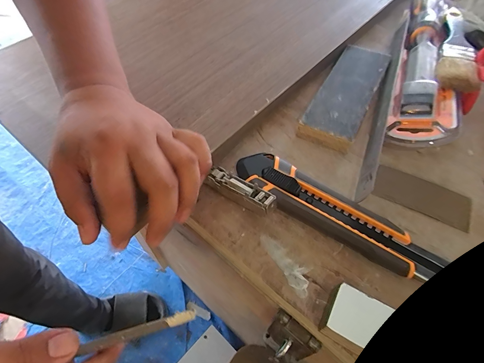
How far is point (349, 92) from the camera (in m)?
0.318
